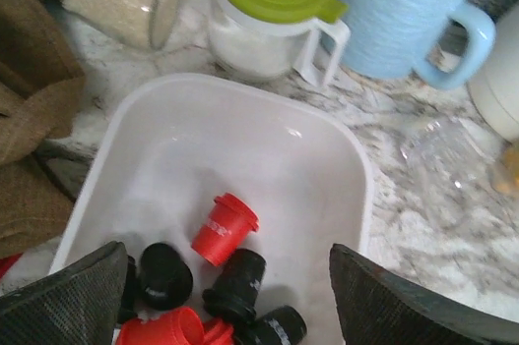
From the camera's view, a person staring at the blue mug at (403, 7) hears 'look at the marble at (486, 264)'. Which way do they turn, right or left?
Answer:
right
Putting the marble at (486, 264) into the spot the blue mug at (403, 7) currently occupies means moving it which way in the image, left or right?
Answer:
left
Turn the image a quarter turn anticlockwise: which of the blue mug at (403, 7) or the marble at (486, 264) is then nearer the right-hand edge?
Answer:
the marble
